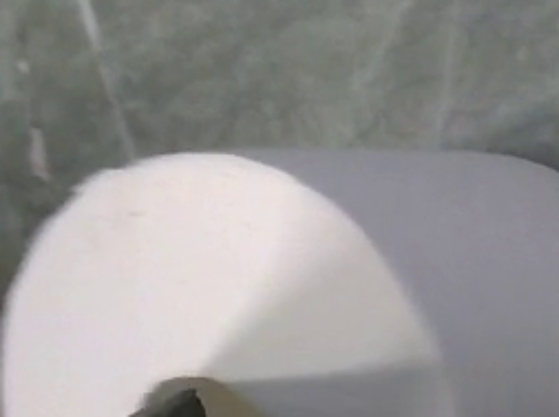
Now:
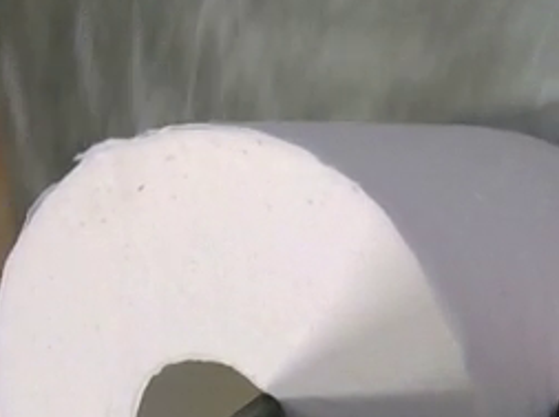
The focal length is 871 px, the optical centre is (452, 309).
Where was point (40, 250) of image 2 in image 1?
moved
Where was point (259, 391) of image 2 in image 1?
moved
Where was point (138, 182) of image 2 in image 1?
moved
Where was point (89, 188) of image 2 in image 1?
moved
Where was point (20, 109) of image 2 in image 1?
out of view
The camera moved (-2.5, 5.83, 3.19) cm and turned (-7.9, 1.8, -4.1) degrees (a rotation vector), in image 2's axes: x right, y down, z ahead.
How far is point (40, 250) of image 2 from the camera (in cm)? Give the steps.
In image 1: it moved, so can't triangulate
Estimated depth ≈ 15.1 cm
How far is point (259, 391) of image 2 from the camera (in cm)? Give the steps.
In image 1: it moved, so can't triangulate
Estimated depth ≈ 14.0 cm
